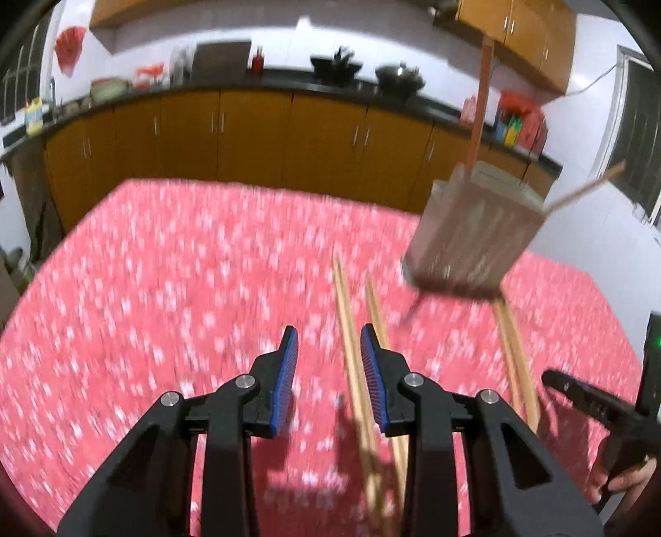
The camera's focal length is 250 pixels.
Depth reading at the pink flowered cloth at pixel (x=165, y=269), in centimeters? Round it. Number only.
23
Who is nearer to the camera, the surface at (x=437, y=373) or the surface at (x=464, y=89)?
surface at (x=437, y=373)
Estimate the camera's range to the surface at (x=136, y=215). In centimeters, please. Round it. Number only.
28
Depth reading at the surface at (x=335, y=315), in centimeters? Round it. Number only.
23
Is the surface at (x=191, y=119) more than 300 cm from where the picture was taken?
Nope
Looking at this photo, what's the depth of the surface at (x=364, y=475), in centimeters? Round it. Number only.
13
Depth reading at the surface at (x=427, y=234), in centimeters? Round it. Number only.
25
